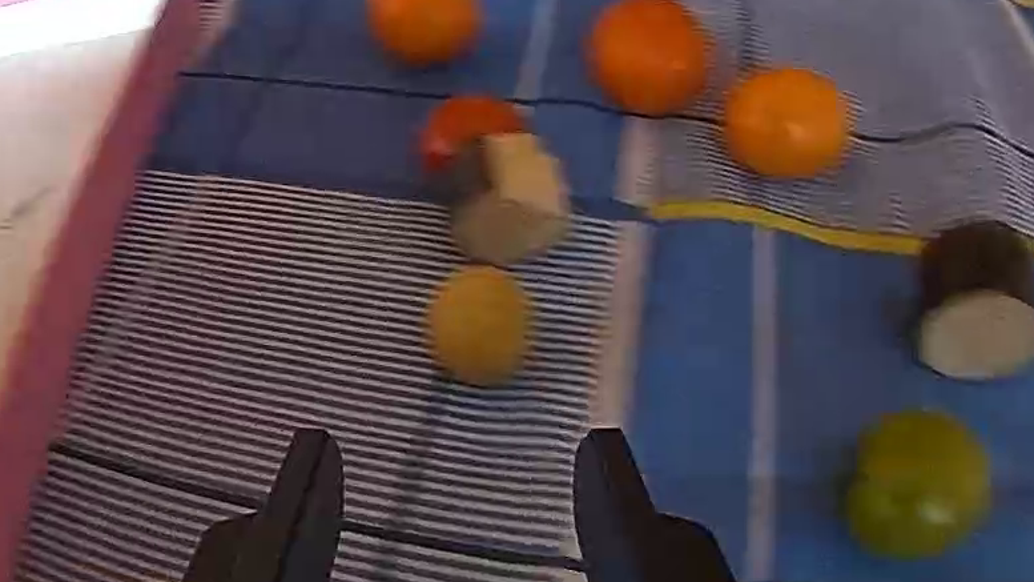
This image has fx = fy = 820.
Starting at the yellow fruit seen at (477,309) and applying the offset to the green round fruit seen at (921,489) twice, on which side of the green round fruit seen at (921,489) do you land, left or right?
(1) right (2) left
(1)
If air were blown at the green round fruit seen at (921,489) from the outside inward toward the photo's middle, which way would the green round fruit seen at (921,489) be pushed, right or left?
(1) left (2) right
(1)
